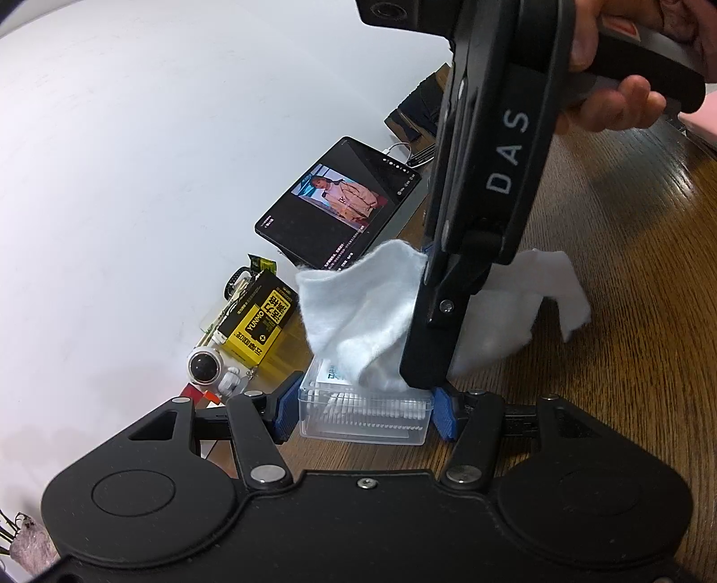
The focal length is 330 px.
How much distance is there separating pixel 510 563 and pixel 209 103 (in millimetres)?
1119

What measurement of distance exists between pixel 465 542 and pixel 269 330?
0.698m

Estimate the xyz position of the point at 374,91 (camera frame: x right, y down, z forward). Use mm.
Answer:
(33, -776, 1071)

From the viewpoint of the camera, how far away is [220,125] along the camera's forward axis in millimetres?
821

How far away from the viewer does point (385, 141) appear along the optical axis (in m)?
1.074

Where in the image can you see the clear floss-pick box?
[363, 415]

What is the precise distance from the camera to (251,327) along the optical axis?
0.680 m

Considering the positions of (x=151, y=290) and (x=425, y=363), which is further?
(x=151, y=290)

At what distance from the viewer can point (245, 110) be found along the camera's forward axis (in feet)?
2.885

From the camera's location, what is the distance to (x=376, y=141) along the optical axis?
1.065 metres

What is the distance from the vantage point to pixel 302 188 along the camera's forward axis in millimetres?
617

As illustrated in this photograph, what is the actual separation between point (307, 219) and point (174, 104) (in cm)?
64.4

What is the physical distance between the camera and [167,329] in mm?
642

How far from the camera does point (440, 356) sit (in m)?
0.113

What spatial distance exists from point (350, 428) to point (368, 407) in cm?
1.2

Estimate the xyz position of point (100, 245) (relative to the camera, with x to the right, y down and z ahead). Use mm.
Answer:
(-607, -126, 577)

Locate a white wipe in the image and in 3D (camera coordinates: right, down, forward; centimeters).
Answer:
[359, 309], at (-0.3, 0.4, 12.5)

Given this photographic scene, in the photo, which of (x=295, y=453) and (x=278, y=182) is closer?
(x=295, y=453)
